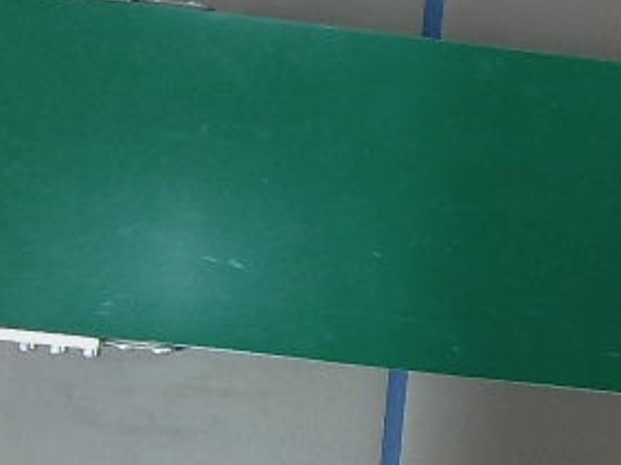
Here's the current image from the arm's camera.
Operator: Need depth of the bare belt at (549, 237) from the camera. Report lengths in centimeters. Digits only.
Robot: 44.7
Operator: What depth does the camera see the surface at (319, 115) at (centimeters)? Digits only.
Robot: 46.1
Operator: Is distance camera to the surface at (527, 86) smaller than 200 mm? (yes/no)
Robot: No
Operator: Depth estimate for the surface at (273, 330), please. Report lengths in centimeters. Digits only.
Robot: 46.0
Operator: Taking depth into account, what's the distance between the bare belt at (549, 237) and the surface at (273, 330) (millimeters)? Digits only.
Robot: 131
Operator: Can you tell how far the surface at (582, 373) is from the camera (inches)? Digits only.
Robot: 17.4
